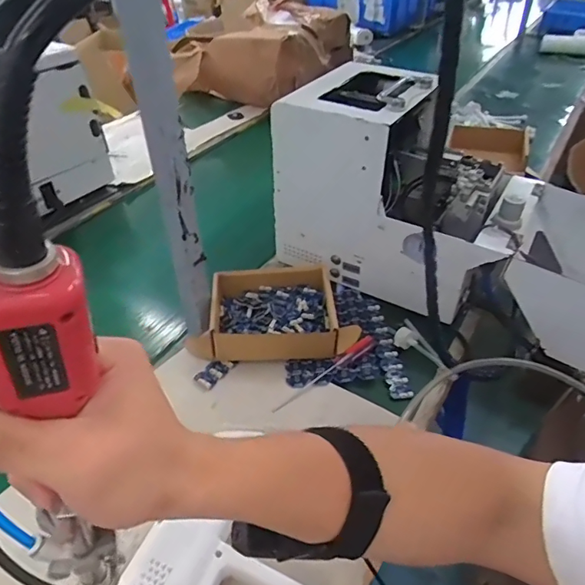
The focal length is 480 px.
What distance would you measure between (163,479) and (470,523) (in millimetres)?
201

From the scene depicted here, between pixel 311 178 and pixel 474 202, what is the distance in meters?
0.22

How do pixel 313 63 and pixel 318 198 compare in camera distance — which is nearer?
pixel 318 198

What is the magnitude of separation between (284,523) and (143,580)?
0.638ft

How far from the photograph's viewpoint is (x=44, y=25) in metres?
0.14

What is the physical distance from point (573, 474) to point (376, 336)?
37.4 cm

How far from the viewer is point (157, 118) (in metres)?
0.48

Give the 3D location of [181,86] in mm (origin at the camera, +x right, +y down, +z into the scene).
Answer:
(-311, -578, 1339)

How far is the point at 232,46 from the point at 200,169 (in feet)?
1.20

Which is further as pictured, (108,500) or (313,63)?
(313,63)

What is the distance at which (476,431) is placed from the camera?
1.40 meters

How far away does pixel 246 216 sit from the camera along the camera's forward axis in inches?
61.22

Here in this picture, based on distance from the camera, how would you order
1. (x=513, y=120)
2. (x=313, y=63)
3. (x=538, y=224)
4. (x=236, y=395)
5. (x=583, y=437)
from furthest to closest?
1. (x=513, y=120)
2. (x=313, y=63)
3. (x=583, y=437)
4. (x=538, y=224)
5. (x=236, y=395)

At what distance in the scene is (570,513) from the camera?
28.8 cm

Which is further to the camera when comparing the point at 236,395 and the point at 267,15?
the point at 267,15

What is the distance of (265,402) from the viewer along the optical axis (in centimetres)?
59.4

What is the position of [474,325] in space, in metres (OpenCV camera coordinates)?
(0.277, 0.050, 0.729)

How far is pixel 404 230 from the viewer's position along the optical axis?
636 mm

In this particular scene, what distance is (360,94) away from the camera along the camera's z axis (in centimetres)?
67.7

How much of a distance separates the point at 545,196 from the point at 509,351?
23.8 cm

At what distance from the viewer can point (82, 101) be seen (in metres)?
0.88

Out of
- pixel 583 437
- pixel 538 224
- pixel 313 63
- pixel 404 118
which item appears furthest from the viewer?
pixel 313 63

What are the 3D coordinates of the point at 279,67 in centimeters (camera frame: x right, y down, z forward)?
(-3.2, -57.6, 122.1)
